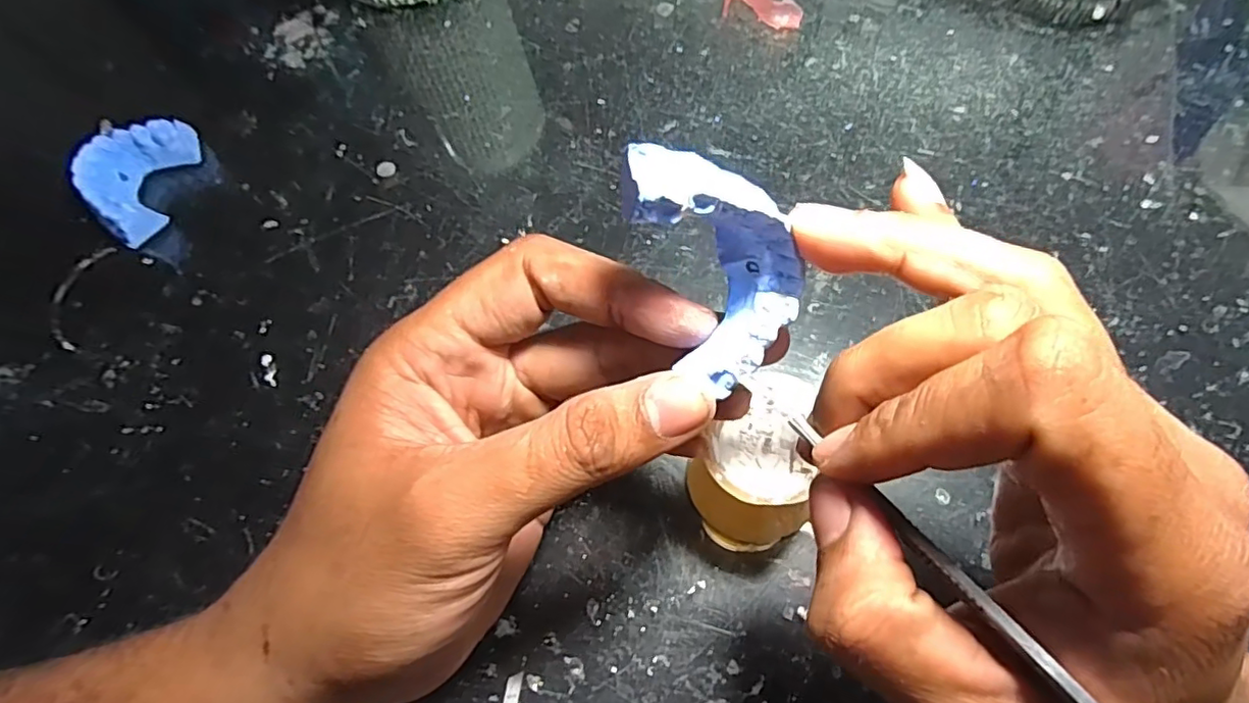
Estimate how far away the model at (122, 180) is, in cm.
27.0
